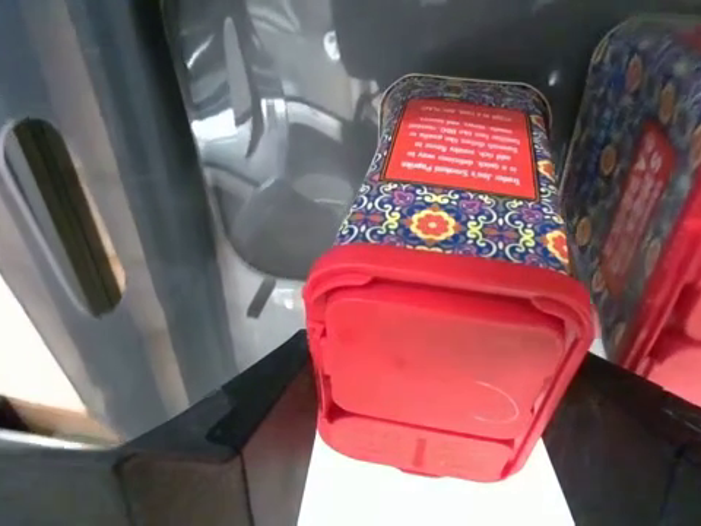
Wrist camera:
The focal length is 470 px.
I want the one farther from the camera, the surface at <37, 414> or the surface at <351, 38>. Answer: The surface at <37, 414>
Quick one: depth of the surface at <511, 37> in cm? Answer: 12.9 cm
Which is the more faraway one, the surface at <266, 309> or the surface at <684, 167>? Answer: The surface at <266, 309>
